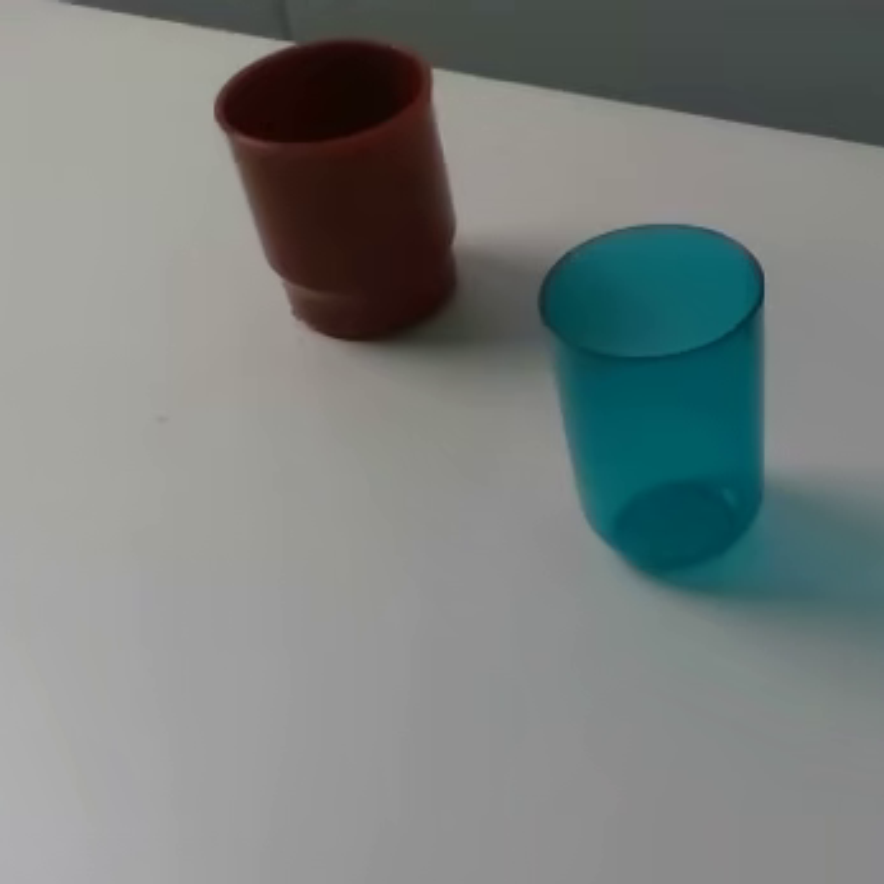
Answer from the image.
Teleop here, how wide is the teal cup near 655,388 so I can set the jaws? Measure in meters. 0.053
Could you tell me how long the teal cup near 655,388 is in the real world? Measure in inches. 3.7
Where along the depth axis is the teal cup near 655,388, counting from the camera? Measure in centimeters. 38.0
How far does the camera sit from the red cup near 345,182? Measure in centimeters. 48.6
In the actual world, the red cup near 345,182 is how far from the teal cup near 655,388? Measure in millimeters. 163
